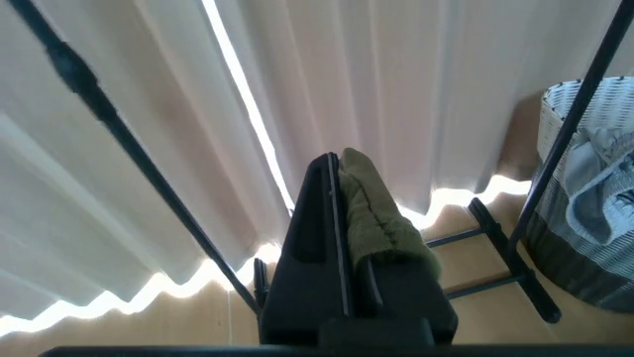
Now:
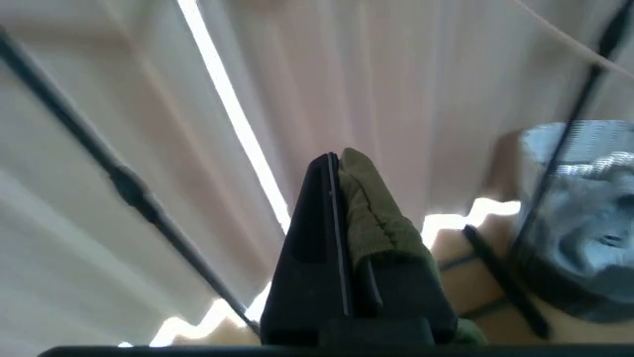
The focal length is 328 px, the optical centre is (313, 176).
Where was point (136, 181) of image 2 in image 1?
[82, 66]
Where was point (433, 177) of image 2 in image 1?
[438, 138]
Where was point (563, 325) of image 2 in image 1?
[572, 309]
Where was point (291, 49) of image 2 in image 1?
out of view
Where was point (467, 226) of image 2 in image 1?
[473, 199]
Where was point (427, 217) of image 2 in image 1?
[433, 191]
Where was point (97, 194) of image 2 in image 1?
[70, 116]
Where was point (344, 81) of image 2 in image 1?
[336, 0]
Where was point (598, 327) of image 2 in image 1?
[613, 314]
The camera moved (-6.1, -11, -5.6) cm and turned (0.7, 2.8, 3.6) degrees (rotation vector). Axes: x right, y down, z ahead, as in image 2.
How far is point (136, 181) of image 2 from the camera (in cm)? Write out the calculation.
In image 1: (82, 66)
Lens distortion: small
Without the rotation = (82, 66) rotated by (-0.7, -2.8, -3.6) degrees = (51, 82)
Parallax in y = 82 − 181 = -99 px
Pixels from centre = 82 − 176 = -94 px
Depth = (focal length × move down − pixels from centre × move ahead) / parallax = (328 × (-11) − (-94) × (-5.6)) / (-99) = (-3608 − 526.4) / (-99) = -4134.4 / (-99) = 41.8 cm
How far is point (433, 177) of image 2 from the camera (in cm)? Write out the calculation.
In image 1: (438, 138)
Lens distortion: small
Without the rotation = (438, 138) rotated by (-0.7, -2.8, -3.6) degrees = (417, 136)
Parallax in y = 136 − 177 = -41 px
Pixels from centre = 136 − 176 = -40 px
Depth = (focal length × move down − pixels from centre × move ahead) / parallax = (328 × (-11) − (-40) × (-5.6)) / (-41) = (-3608 − 224) / (-41) = -3832 / (-41) = 93.5 cm
